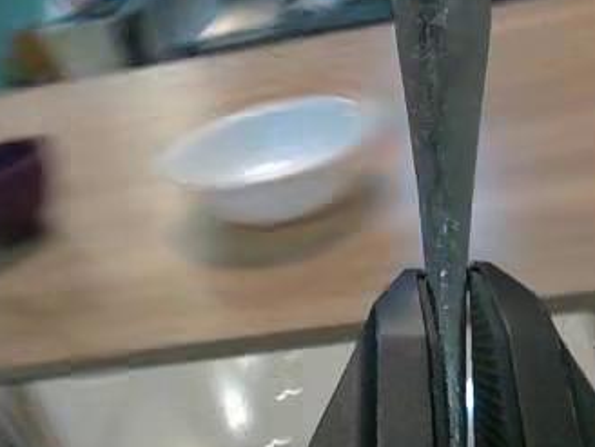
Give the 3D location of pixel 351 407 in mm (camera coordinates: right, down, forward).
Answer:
(6, 19, 79)

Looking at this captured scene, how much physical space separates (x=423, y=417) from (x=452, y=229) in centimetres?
3.3

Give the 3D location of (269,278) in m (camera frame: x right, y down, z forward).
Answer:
(-0.016, 0.033, 0.454)

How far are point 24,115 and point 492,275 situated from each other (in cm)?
92.8

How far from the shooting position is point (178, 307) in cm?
45.5

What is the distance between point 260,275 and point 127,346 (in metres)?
0.087

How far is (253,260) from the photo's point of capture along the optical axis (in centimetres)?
47.6

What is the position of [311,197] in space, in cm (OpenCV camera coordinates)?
(1.0, -1.8, 49.5)

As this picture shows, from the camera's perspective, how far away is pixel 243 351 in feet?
1.407

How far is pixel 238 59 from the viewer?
939mm

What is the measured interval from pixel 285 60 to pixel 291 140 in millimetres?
352

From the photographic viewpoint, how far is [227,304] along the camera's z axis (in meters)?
0.445

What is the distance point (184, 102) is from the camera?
0.846m

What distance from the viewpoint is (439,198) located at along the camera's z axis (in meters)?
0.103

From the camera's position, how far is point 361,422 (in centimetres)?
7.6

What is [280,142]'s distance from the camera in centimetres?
56.8
